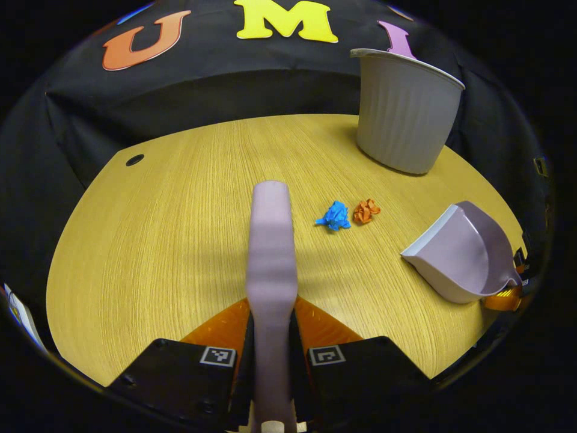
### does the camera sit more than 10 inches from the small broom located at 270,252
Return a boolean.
False

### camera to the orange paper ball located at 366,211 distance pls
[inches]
Roughly 8.3 inches

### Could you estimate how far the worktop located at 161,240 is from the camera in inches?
Roughly 7.6 inches

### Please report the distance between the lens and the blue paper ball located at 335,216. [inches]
Roughly 7.8 inches

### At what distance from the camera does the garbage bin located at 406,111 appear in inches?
Roughly 7.8 inches

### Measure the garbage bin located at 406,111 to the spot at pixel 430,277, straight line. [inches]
Roughly 9.7 inches

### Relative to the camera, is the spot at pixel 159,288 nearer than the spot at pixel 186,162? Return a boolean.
True

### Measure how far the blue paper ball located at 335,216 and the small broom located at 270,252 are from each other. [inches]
Roughly 3.9 inches

